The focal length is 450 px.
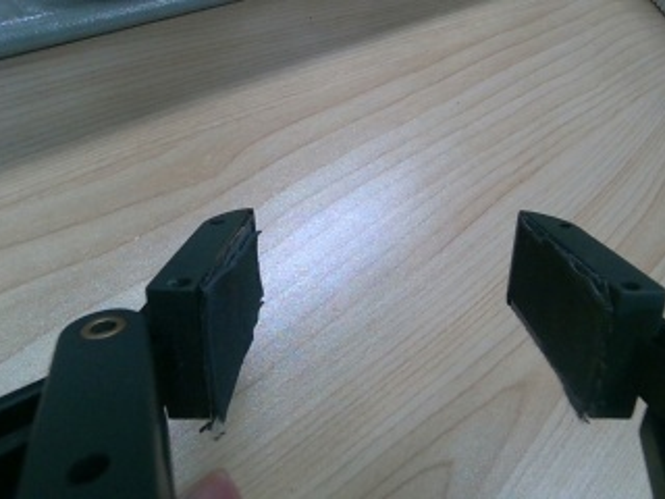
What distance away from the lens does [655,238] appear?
0.666 feet

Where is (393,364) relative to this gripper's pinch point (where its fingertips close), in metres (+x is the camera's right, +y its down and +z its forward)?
(0.004, 0.035, 0.034)

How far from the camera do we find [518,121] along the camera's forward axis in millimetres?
218

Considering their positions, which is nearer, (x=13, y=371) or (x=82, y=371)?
(x=82, y=371)

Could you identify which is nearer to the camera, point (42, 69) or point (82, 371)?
point (82, 371)

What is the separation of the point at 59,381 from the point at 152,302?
0.66 inches

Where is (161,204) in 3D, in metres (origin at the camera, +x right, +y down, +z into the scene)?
(-0.056, -0.015, 0.152)

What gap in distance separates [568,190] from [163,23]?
19.2cm

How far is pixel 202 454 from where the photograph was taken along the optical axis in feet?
0.398

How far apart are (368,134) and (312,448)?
0.123 meters

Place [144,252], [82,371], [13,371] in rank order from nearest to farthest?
[82,371] < [13,371] < [144,252]

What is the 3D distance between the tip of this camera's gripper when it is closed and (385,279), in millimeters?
49

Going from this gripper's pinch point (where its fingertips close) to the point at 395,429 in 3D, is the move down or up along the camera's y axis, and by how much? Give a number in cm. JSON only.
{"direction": "down", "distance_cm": 5.3}

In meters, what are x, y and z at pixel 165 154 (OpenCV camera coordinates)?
(-0.058, -0.033, 0.161)

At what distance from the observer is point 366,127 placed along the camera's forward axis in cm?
19.1

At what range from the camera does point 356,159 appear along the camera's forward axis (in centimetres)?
18.1

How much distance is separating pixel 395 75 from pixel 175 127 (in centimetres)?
10.4

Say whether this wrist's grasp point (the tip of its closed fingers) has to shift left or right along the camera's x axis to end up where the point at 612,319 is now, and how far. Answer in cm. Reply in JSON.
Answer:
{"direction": "right", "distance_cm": 2.9}

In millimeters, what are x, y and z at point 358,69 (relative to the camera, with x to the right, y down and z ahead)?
(12, -82, 206)

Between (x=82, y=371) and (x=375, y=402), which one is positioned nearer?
(x=82, y=371)

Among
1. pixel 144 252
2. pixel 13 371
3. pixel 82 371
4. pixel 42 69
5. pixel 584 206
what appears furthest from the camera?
pixel 584 206

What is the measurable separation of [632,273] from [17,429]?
98mm

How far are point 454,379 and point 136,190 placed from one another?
0.401 ft

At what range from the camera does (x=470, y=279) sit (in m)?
0.167

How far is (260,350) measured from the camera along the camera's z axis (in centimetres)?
13.8

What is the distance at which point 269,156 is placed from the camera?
0.171 meters

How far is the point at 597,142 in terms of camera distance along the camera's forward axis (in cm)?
22.6
